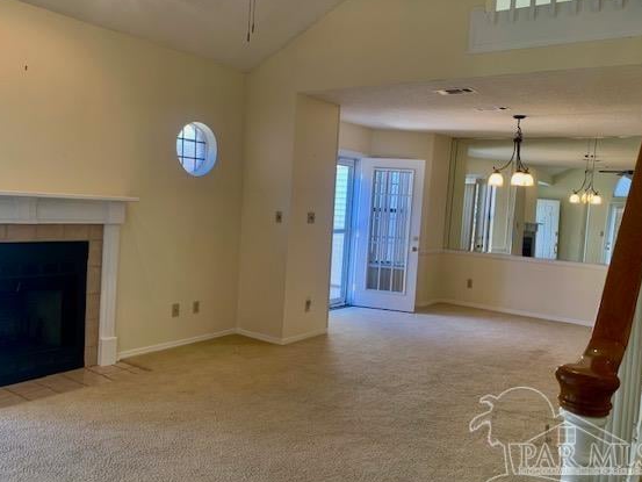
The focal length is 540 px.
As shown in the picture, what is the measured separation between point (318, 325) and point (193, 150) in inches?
88.6

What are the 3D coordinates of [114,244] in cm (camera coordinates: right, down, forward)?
(-168, 3, 436)

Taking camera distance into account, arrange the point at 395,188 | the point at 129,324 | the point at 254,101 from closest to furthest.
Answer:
the point at 129,324, the point at 254,101, the point at 395,188

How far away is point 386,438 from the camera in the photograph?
10.8ft

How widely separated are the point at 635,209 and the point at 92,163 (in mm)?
3878

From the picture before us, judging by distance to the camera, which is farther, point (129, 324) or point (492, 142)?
point (492, 142)

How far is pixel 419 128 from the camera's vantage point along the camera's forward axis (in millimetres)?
7130

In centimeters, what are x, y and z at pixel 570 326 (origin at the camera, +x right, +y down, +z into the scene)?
(316, 109, 698)

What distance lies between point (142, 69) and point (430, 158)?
4297 mm

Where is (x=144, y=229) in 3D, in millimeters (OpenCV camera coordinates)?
(-1529, -101, 4663)

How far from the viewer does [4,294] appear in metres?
3.79

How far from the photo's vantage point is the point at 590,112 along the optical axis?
534cm

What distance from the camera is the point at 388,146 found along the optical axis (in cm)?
765

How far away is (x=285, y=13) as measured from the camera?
15.5 feet

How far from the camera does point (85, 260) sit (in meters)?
4.23

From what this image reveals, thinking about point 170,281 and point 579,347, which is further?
point 579,347

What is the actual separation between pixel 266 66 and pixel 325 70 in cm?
73

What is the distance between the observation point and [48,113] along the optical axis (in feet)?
12.8

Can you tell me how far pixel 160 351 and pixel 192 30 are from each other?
2825mm

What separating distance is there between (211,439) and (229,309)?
8.33 ft

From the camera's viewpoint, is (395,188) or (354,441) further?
(395,188)

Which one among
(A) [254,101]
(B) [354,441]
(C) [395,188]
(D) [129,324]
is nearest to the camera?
(B) [354,441]

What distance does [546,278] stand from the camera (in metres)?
7.44
